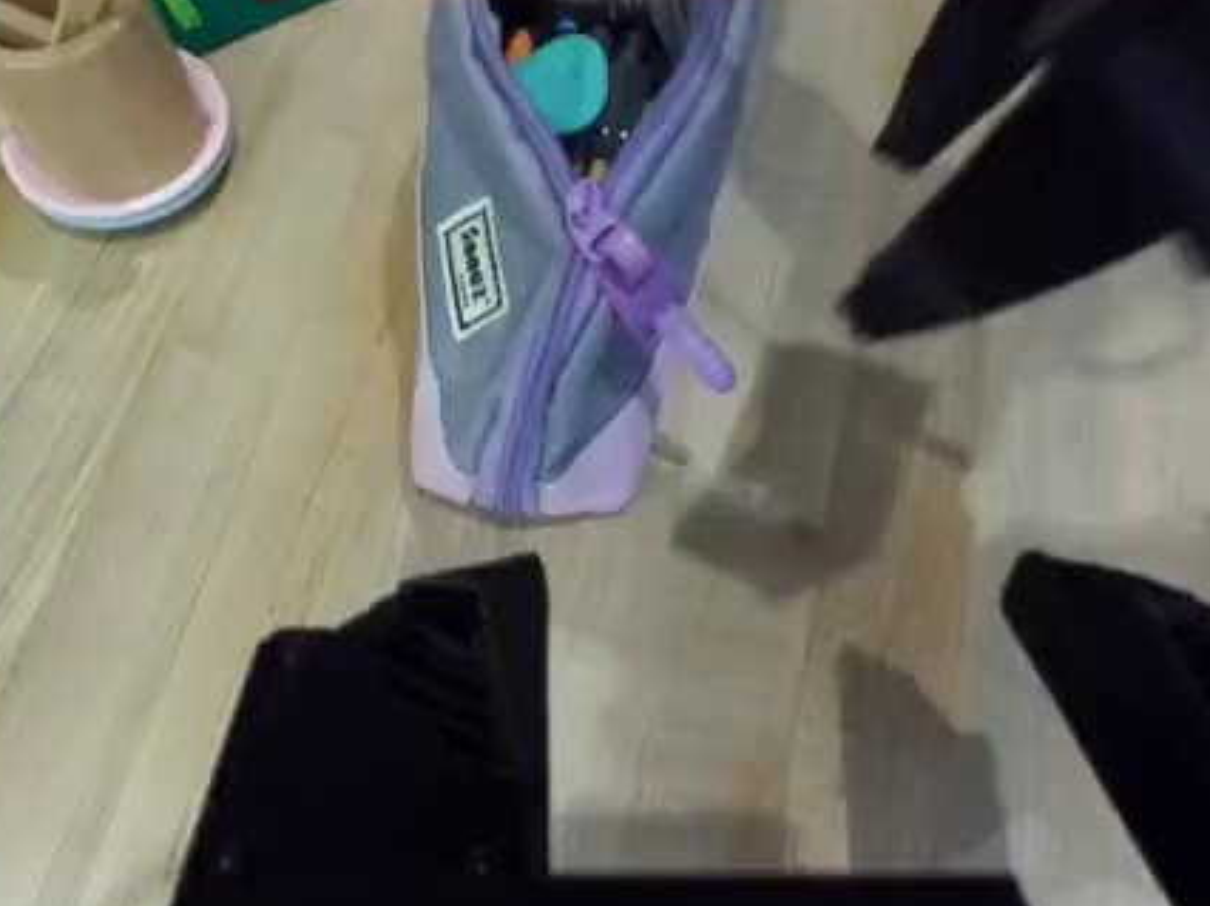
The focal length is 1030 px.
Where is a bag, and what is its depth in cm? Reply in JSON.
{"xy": [560, 257], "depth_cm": 25.8}
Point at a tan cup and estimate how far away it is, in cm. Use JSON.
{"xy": [92, 92], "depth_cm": 31.7}
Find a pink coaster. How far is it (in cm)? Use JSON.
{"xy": [86, 214], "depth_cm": 35.1}
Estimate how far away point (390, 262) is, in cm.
36.3
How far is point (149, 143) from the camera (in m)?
0.341
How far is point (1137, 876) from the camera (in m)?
0.287
